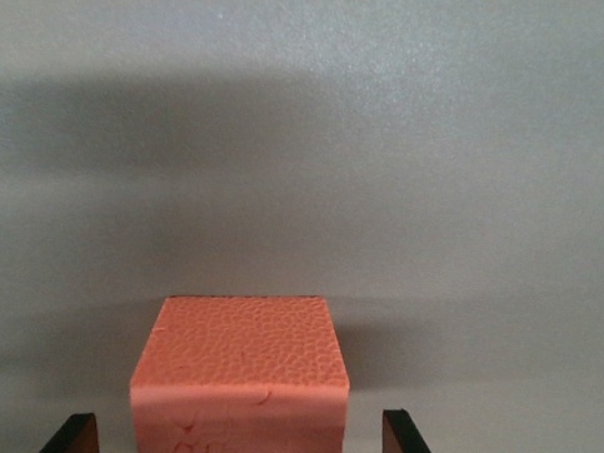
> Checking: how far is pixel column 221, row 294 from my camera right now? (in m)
Its depth is about 0.179 m.
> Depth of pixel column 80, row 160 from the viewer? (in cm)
Depth: 16.1 cm.
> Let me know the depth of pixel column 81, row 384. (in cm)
Looks like 18.3 cm.
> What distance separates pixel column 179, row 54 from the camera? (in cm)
I'd say 15.6 cm.
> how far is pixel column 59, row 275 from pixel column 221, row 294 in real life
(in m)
About 0.060 m, straight-line.
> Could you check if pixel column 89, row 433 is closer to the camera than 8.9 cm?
no
